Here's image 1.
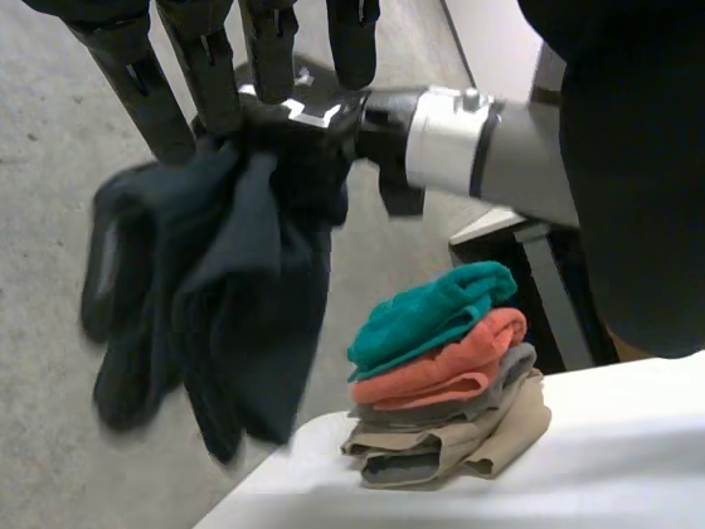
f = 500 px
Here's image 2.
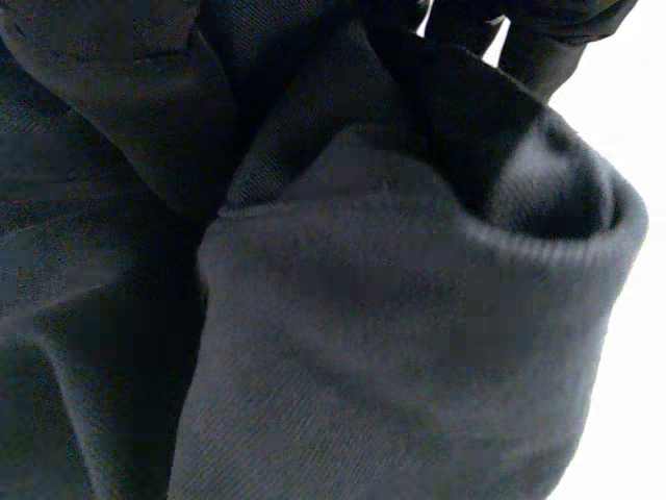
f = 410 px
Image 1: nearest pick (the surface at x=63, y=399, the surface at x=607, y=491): the surface at x=607, y=491
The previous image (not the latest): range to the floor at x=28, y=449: 58.5 cm
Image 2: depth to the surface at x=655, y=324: 58.9 cm
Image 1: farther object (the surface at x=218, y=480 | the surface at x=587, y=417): the surface at x=218, y=480
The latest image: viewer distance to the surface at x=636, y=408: 53.9 cm
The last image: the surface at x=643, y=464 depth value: 51.4 cm
